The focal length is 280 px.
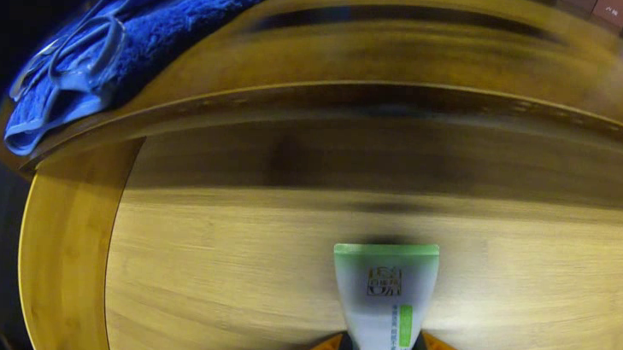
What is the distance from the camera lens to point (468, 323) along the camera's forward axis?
0.384 feet

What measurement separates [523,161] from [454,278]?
0.108 metres

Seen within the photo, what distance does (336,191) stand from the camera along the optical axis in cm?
17.5

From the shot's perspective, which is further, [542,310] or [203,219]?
[203,219]

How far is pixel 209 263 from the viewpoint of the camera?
0.572ft

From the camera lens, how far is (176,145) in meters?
0.233

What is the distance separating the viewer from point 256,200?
7.35 inches

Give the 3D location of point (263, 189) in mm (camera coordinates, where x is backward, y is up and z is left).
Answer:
(-189, -10, 33)

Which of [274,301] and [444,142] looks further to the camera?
[444,142]

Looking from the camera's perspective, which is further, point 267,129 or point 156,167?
point 156,167

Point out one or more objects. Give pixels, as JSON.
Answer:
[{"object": "open wooden drawer", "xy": [62, 252]}, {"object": "blue towel", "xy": [191, 4]}, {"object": "wooden countertop", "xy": [430, 47]}]

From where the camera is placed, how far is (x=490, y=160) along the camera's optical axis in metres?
0.160

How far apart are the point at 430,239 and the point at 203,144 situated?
0.627 ft

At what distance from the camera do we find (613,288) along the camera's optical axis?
0.090 meters

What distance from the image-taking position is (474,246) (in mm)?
138

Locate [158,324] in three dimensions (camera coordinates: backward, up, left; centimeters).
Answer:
(-16.2, -11.6, 12.9)

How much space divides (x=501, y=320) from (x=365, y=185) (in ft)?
0.422

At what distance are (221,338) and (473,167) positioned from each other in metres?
0.211
